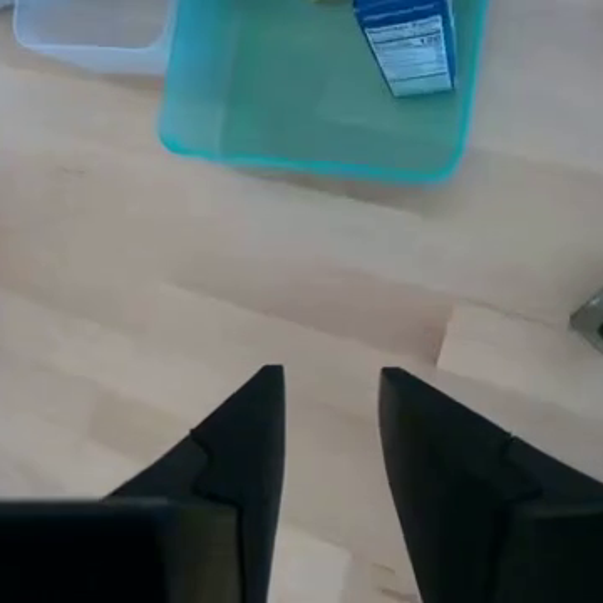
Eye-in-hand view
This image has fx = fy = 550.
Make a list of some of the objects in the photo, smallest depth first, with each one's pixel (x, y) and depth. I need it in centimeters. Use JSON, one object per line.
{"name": "blue box", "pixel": [412, 42], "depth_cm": 27.4}
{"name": "teal plastic bin", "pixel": [280, 84], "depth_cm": 38.5}
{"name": "clear plastic container", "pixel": [96, 36], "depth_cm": 43.6}

